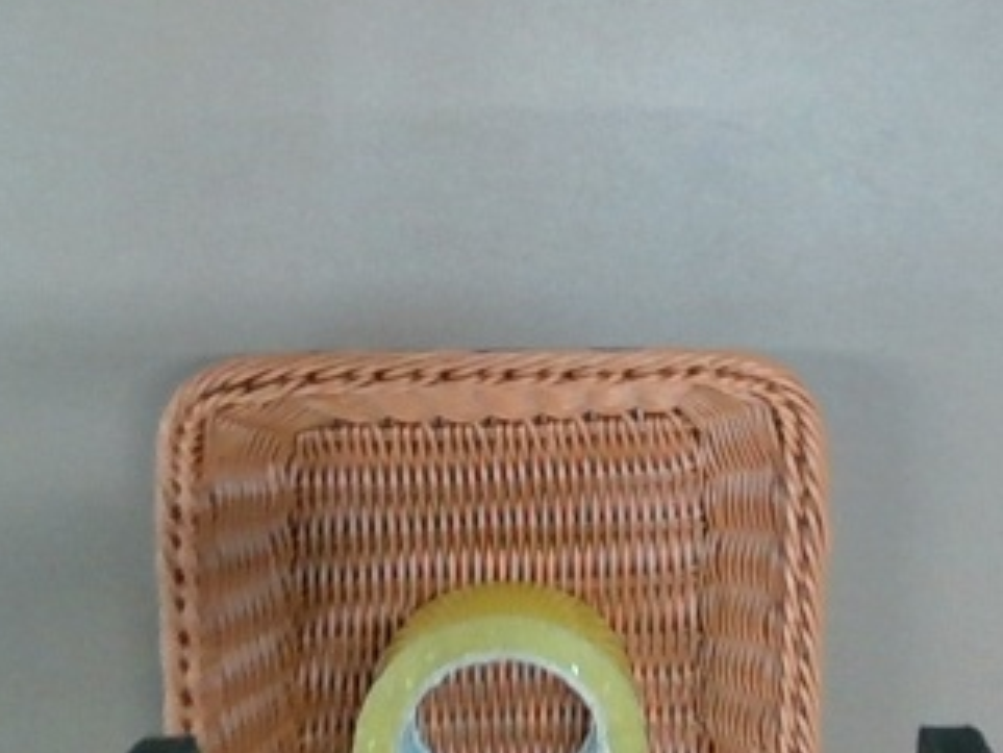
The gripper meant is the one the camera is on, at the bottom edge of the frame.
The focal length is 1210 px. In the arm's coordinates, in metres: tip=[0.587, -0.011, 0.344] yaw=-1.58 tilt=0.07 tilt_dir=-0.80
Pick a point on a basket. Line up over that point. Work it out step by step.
Basket: pixel (339, 485)
Spot straight below the gripper: (569, 406)
Gap right in the picture ~ -0.094 m
Gap up in the picture ~ -0.032 m
Picture right, in the arm's axes = (cos(yaw), sin(yaw)) = (cos(-1.58), sin(-1.58)) = (-0.009, -1.000)
Picture up, in the arm's axes = (-sin(yaw), cos(yaw)) = (1.000, -0.009)
Move = gap right * picture right + gap up * picture up = -0.094 * (-0.009, -1.000) + (-0.032) * (1.000, -0.009) = (-0.031, 0.094) m
Target = tip + move = (0.587, -0.011) + (-0.031, 0.094) = (0.556, 0.083) m
Length of the move = sqrt((-0.031)**2 + 0.094**2) = 0.099 m
Lined up to begin with (within 0.02 m)? 0.099 >= 0.02, so no
